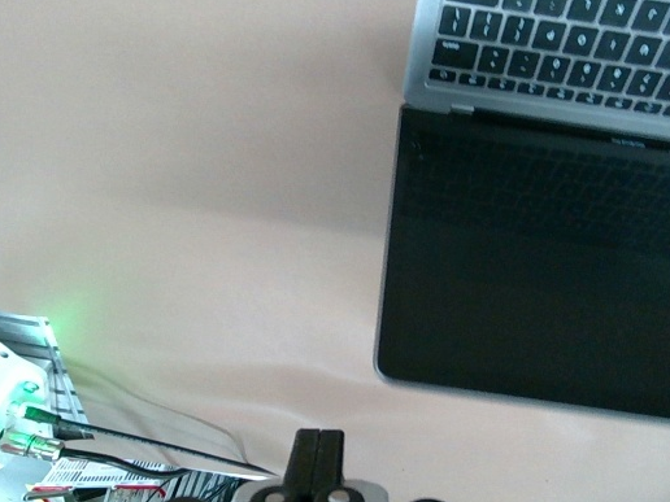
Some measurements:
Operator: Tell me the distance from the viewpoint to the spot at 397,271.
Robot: 0.236 m
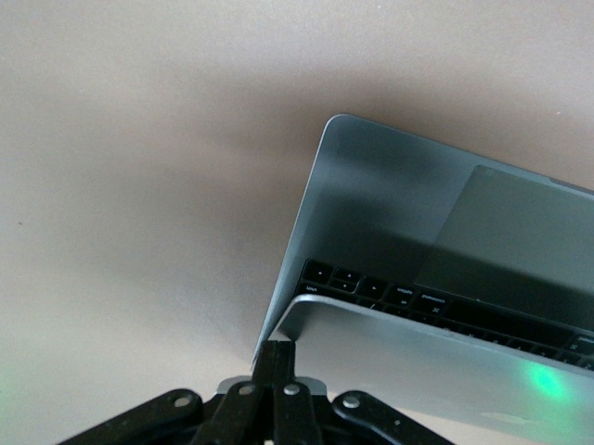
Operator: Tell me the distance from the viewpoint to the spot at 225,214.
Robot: 0.225 m
